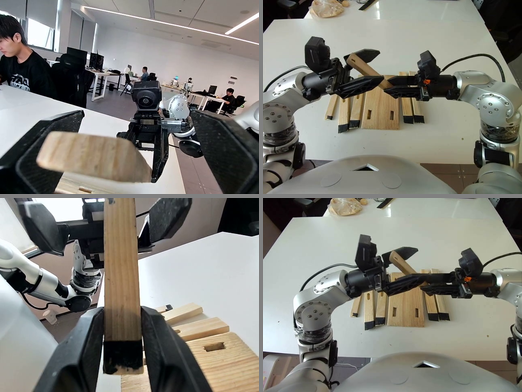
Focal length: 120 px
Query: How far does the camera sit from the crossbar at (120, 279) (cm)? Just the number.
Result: 10.0
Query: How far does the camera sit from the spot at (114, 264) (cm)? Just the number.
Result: 10.3
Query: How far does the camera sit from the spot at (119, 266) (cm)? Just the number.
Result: 10.2
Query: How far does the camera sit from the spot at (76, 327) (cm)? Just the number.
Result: 6.8
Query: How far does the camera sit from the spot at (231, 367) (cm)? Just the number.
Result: 19.0
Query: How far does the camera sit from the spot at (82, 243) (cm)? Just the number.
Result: 16.1
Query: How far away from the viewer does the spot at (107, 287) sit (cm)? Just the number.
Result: 9.9
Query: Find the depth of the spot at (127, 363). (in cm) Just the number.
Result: 9.0
